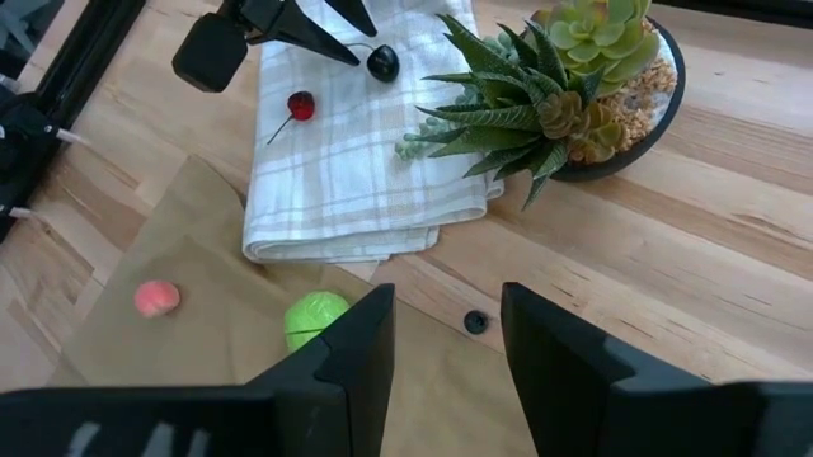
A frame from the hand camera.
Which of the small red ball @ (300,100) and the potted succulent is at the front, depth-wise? the potted succulent
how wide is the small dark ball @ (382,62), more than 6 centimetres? nope
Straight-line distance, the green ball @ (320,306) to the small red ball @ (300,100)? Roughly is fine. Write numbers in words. seventeen centimetres
